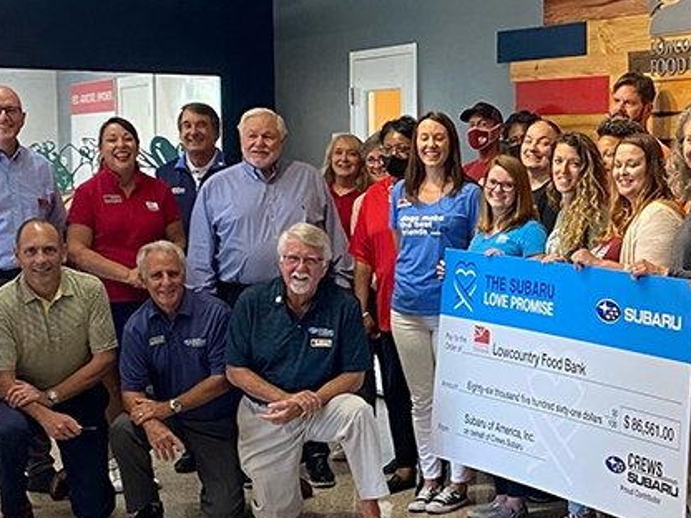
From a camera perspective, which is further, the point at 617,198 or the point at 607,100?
the point at 607,100

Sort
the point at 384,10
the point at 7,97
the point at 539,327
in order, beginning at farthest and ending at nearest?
the point at 384,10, the point at 7,97, the point at 539,327

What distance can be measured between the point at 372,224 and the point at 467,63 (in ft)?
8.15

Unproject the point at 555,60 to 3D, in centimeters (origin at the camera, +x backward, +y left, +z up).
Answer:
(-718, -115, 109)

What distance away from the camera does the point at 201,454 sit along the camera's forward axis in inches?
213

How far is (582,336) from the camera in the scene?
4.56 m

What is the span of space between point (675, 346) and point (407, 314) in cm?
160

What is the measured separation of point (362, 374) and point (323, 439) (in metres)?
0.30

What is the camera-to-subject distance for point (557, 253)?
4848mm

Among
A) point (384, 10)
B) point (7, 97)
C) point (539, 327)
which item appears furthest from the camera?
point (384, 10)

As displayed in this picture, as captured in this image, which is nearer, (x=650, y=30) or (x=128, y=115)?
(x=650, y=30)

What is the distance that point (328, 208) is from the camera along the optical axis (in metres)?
6.01

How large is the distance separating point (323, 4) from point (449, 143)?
4.45m

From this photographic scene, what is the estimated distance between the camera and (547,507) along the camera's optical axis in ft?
18.0

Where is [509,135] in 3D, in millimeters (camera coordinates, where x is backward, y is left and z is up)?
(-6081, -760, 575)

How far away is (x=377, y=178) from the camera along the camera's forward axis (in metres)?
6.62

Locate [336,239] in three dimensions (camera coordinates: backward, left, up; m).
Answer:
(-6.09, 0.04, 0.09)

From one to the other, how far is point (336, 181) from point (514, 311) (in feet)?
6.92

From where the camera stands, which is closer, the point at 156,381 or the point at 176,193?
the point at 156,381

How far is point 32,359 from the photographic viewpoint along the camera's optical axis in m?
5.33

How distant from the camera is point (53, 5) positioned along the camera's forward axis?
921 centimetres

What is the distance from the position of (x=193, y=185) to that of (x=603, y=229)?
8.80 ft

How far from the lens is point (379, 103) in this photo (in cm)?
903
